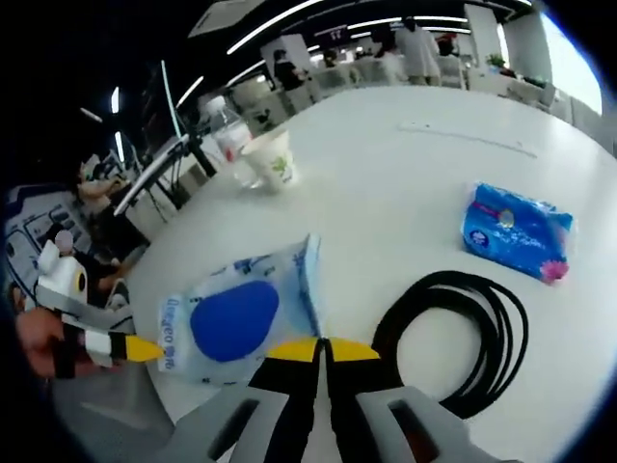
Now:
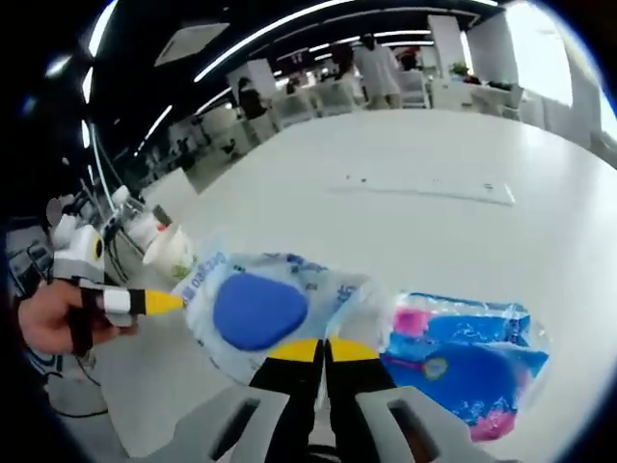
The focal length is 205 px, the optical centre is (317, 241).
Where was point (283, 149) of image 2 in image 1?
[344, 106]
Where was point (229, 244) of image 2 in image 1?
[319, 159]
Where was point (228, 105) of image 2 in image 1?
[261, 78]
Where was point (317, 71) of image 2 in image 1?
[352, 49]
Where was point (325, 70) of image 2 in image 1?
[360, 49]
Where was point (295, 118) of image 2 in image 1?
[333, 90]
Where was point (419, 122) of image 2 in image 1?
[462, 98]
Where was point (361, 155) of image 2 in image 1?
[420, 113]
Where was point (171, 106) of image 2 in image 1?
[202, 77]
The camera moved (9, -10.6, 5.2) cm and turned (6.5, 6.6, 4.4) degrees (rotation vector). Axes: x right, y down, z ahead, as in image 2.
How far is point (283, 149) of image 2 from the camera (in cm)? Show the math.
Same point in image 1: (344, 106)
Lens distortion: too large to triangulate
Estimated depth ≈ 57.2 cm
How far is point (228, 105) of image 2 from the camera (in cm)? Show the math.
Same point in image 1: (261, 78)
Lens distortion: too large to triangulate
Estimated depth ≈ 317.6 cm
